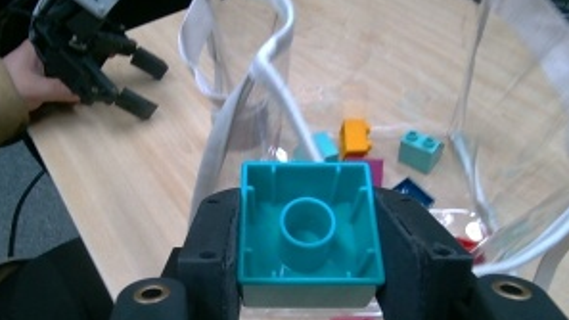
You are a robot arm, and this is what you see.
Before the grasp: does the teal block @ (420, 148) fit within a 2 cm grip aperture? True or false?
false
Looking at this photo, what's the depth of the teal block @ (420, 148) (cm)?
37.2 cm
